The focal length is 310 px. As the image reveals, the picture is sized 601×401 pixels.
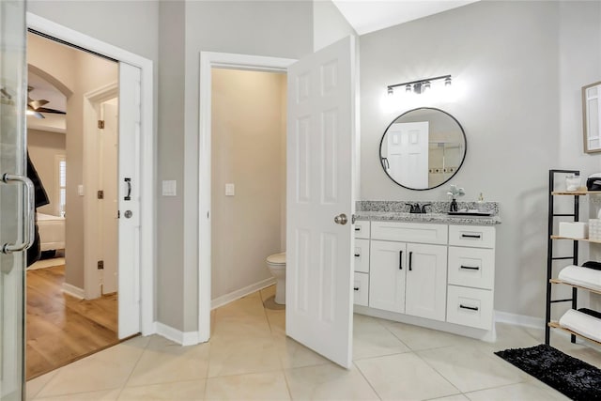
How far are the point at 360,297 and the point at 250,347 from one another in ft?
3.32

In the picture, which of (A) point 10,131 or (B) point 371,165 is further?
(B) point 371,165

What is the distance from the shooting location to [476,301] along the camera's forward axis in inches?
86.8

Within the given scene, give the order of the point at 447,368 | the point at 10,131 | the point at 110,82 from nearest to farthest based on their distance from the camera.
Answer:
the point at 10,131, the point at 447,368, the point at 110,82

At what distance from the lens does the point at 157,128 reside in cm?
227

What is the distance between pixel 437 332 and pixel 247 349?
4.70ft

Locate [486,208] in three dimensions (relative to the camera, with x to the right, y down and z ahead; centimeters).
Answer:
(158, 7, 261)

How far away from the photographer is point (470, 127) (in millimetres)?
2715

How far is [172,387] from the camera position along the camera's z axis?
168cm

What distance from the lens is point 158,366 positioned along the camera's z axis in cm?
187

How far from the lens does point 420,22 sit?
2.91 m

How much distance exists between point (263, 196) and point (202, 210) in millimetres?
1294

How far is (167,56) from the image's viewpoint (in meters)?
2.22

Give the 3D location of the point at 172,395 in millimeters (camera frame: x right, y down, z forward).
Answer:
(-670, 1021, 1606)

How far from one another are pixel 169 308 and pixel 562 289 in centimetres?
298

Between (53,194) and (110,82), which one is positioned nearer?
(110,82)

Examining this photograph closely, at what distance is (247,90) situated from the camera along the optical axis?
127 inches

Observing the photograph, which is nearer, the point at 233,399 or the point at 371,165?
the point at 233,399

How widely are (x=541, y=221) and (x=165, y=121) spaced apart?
2993 mm

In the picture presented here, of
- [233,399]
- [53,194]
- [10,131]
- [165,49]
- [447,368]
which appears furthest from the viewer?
[53,194]

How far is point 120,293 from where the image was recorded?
2.17 m

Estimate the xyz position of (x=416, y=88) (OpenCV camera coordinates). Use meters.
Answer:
(1.09, -1.05, 2.90)

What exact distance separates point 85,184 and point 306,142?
2.35 metres
